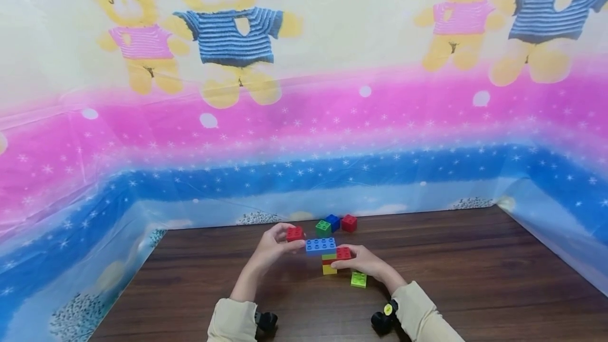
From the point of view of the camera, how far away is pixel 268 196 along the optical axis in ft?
2.182

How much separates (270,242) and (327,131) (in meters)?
0.313

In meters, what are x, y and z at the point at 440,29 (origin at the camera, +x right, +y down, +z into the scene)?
(0.270, -0.324, 0.486)

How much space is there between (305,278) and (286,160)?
0.315 meters

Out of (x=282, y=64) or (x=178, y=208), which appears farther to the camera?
(x=178, y=208)

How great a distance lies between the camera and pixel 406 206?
69.9 centimetres

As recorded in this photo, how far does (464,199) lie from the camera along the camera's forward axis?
695 mm

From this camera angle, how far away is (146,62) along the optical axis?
18.58 inches

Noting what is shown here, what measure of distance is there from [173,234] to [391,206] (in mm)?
647

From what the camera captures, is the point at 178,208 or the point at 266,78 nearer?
the point at 266,78

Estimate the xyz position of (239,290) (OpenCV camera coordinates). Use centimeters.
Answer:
(-11.5, 22.0, 40.0)

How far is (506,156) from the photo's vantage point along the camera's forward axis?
25.37 inches

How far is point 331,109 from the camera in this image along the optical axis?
0.558 metres

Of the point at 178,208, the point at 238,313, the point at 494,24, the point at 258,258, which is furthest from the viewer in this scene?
the point at 178,208

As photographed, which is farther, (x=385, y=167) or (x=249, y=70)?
(x=385, y=167)

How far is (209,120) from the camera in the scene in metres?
0.539

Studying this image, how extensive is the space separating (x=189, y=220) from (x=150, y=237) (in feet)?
0.435

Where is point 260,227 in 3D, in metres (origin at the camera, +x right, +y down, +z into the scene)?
(-0.147, 0.185, 0.723)

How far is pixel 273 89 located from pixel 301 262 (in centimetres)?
45.3

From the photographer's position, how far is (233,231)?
0.707 m

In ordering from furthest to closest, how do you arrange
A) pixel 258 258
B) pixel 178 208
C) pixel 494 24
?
1. pixel 178 208
2. pixel 494 24
3. pixel 258 258

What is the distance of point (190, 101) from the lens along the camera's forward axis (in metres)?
0.516

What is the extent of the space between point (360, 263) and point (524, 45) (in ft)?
2.048
